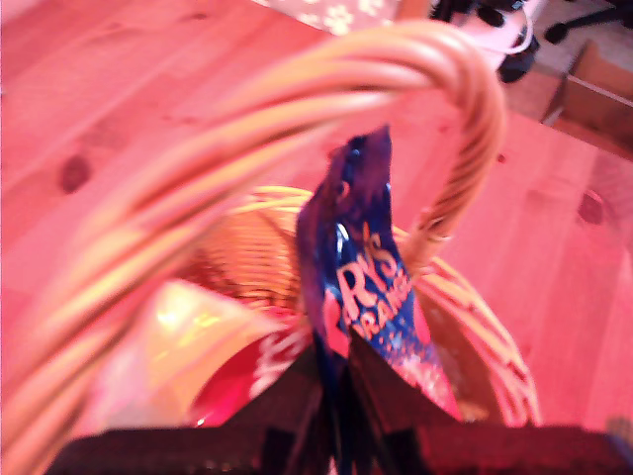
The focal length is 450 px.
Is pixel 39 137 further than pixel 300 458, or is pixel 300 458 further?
pixel 39 137

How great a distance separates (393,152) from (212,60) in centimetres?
21.6

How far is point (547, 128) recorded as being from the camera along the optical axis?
462 millimetres

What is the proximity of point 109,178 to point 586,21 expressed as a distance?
182.6 cm

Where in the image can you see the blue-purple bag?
[368,287]

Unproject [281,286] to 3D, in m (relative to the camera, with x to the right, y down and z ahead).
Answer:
(-0.030, 0.031, 0.314)

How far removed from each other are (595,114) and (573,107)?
69mm

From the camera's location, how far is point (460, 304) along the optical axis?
0.211m

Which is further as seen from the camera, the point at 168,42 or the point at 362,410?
the point at 168,42

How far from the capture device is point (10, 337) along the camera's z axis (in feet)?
0.993

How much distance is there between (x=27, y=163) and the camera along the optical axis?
0.380m

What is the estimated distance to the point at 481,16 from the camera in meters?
1.169

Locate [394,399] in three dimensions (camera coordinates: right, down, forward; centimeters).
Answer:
(1.4, 3.1, 8.8)

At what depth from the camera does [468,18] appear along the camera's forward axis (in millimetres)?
1164

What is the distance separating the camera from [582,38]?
164.4cm

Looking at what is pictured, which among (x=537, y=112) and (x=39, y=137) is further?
(x=537, y=112)

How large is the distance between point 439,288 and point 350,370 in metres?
0.118

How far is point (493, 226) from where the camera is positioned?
388 mm
